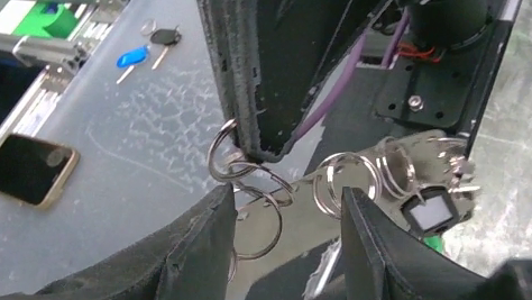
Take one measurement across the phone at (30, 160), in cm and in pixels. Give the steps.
Actual size ≈ 7.2 cm
Endpoints: (16, 198), (39, 139)
Size in pixels = √((39 - 16)² + (198 - 139)²) = 63 px
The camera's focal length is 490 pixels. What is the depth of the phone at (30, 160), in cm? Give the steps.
Depth = focal length · actual size / size in pixels = 490 · 7.2 / 63 = 56.0 cm
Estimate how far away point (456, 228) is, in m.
0.34
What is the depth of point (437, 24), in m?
0.38
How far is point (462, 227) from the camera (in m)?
0.34
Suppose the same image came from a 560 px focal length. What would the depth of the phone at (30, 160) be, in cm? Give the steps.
Depth = focal length · actual size / size in pixels = 560 · 7.2 / 63 = 64.0 cm
